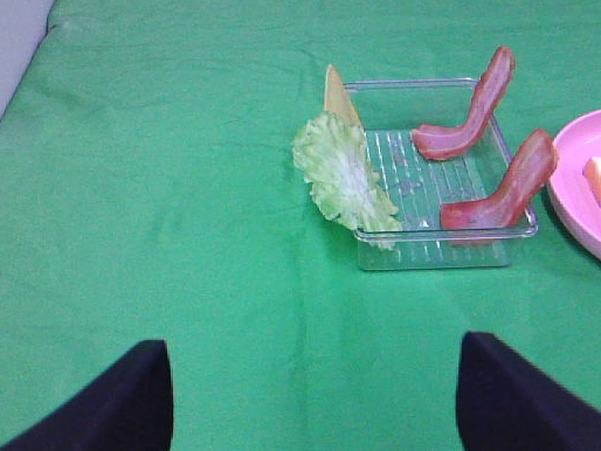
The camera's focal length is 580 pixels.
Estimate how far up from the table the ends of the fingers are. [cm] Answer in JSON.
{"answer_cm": 24.8}

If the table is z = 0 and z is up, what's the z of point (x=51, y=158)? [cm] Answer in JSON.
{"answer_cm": 0.0}

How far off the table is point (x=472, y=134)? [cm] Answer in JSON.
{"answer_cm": 2.4}

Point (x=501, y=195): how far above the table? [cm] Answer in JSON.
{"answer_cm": 2.9}

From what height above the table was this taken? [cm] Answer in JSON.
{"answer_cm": 35.8}

